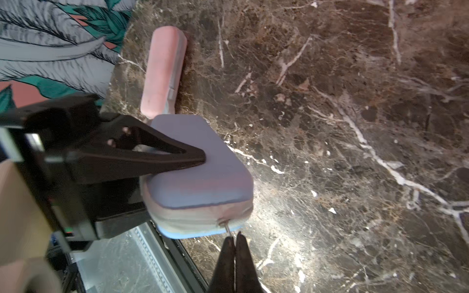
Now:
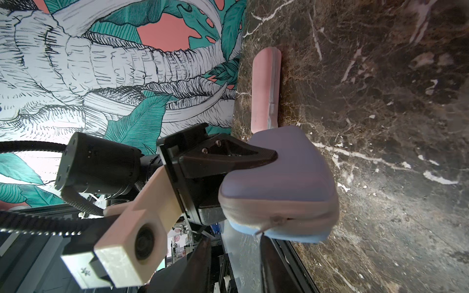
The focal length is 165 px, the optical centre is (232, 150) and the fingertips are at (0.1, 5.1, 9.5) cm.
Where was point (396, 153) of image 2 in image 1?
[260, 153]
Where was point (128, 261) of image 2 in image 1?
out of view
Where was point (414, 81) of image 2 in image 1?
[274, 109]
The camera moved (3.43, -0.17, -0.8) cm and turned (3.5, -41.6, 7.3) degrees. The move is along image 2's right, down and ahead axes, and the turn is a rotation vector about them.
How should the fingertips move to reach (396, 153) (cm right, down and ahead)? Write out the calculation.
Same point in image 1: (260, 153)
Lens distortion: small
Without the rotation = (260, 153) rotated by (-3.5, 41.6, -7.3) degrees = (439, 152)
Disparity in x = 439 - 396 = 43 px
Pixels from centre = 439 - 232 = 207 px
Depth = (focal length · move right - pixels from centre · move ahead) / disparity = (165 · 3.43 - 207 · (-0.8)) / 43 = (565.95 - (-165.6)) / 43 = 731.55 / 43 = 17.0 cm
Right of the camera = (x - centre x) · depth / focal length = (396 - 232) · 17.0 / 165 = 16.9 cm
Down from the camera = (y - centre y) · depth / focal length = (153 - 150) · 17.0 / 165 = 0.3 cm
From the fingertips = (right, down, depth) - fingertips = (16.9, 0.3, 17.0) - (0.1, 5.1, 9.5) = (16.8, -4.8, 7.5) cm
If I closed now, would that point be between the fingertips? no
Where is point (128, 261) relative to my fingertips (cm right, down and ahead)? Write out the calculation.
Same point in image 1: out of view, so can't triangulate
Depth ≈ 9.1 cm
Right of the camera ≈ -5.8 cm
Down from the camera ≈ 5.7 cm
From the fingertips = (right, down, depth) - fingertips = (-5.8, 5.7, 9.1) - (0.1, 5.1, 9.5) = (-5.9, 0.6, -0.4) cm
If I closed now, would that point be between the fingertips? no
